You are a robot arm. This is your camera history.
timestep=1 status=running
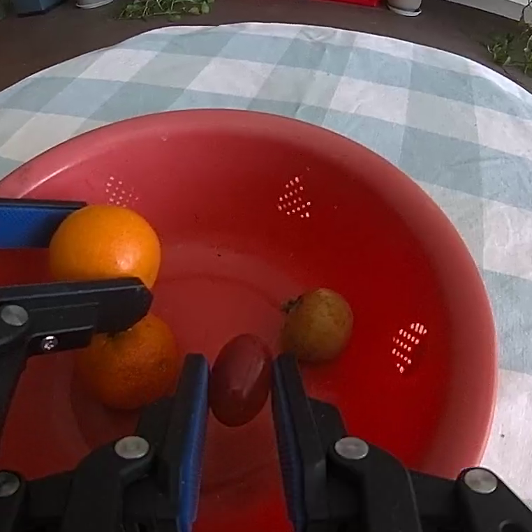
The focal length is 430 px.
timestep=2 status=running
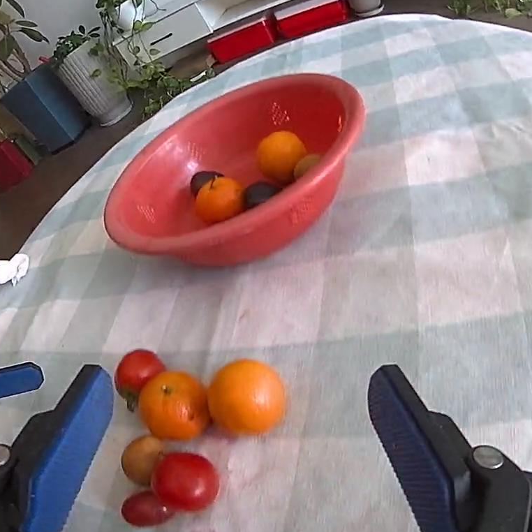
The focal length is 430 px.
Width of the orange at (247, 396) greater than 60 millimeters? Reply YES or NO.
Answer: NO.
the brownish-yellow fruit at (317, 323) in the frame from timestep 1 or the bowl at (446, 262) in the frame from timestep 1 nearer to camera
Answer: The bowl.
